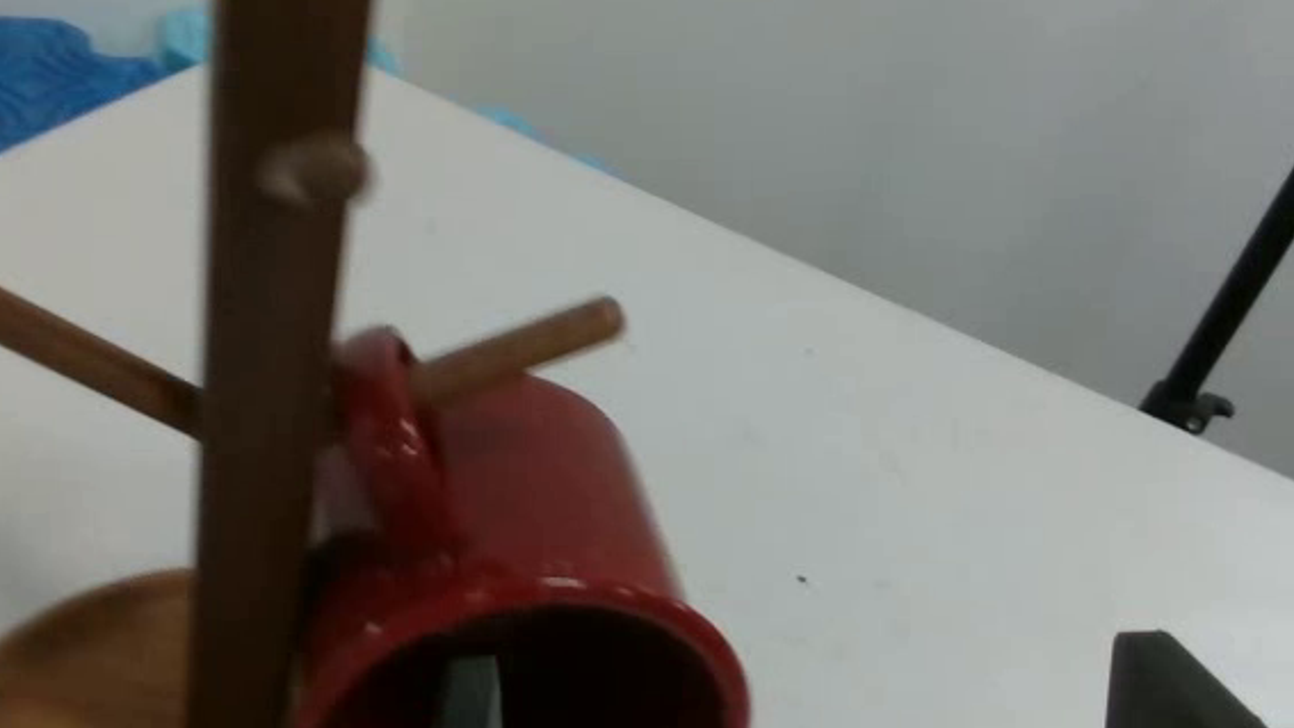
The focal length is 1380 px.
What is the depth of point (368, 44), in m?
0.214
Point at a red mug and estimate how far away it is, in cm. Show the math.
Position in the image: (489, 521)
Edge pixels: (319, 581), (723, 640)
Span in pixels = √((723 − 319)² + (640 − 581)²) = 408 px
Physical span ≈ 8.5 cm
Depth = focal length × physical span ÷ span in pixels = 1380 × 8.5 ÷ 408 = 28.8 cm
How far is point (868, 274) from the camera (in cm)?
105.5
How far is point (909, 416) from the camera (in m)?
0.565
